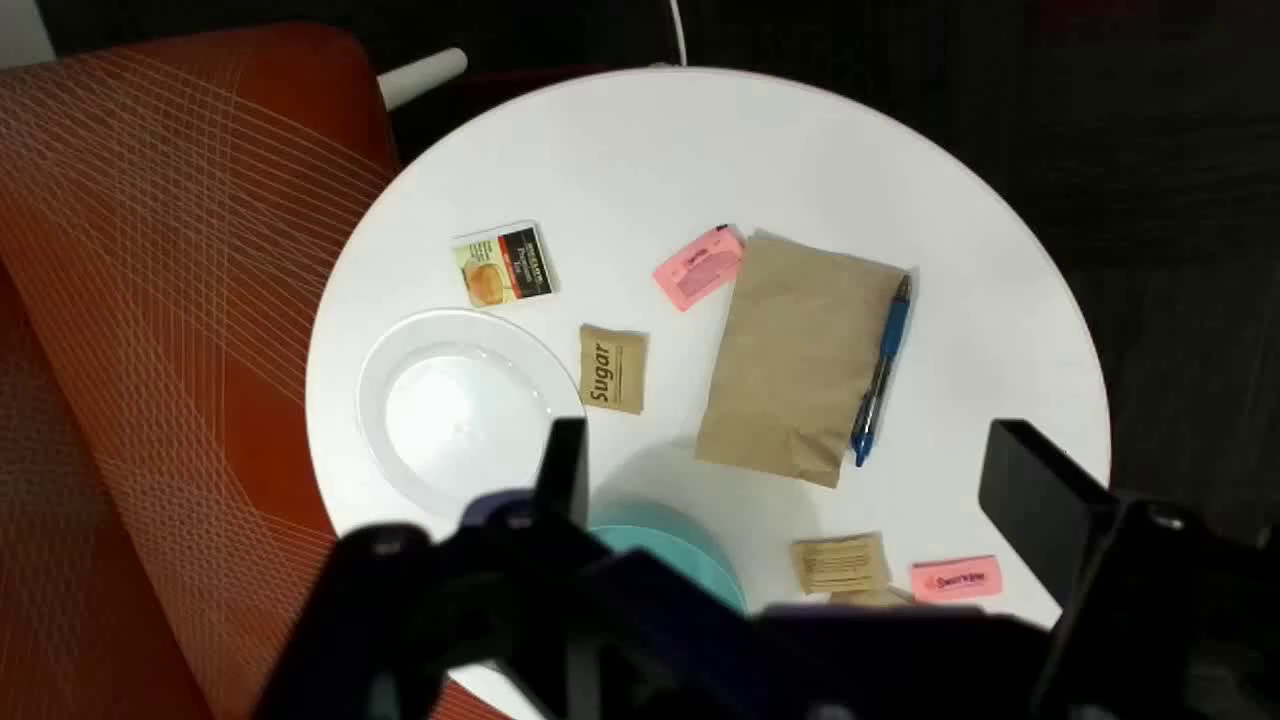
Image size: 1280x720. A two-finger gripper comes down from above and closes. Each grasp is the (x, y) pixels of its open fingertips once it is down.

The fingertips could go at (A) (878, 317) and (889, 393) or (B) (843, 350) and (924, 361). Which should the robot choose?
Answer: B

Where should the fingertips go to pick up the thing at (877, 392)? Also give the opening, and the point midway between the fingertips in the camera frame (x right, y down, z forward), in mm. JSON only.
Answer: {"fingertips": [[861, 338], [911, 346]], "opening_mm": 32, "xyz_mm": [156, -14, 478]}

